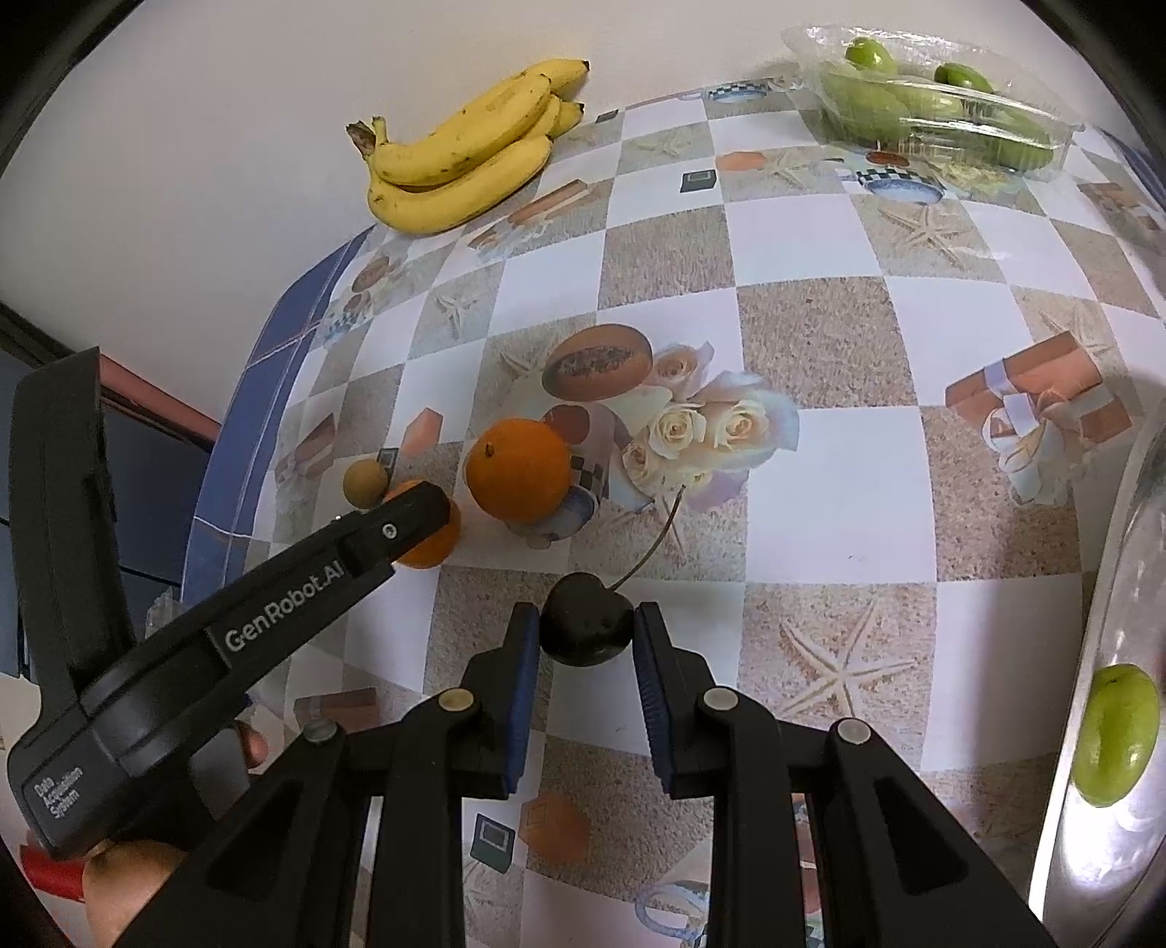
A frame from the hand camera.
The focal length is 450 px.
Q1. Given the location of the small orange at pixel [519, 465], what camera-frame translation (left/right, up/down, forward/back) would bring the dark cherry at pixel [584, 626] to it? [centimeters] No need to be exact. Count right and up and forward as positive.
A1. [-2, 5, 4]

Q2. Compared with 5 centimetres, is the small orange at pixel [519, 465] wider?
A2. nope

